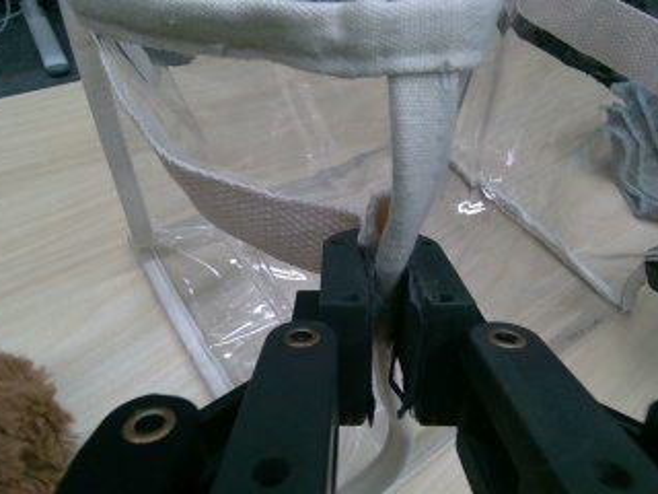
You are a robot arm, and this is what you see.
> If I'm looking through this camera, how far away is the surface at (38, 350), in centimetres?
23.5 centimetres.
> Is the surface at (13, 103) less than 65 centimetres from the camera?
Yes.
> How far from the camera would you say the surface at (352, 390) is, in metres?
0.080 metres.
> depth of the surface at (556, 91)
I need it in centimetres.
46.0 centimetres.
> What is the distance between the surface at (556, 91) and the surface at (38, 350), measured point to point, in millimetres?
500 millimetres.
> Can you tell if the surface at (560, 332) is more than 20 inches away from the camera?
No.
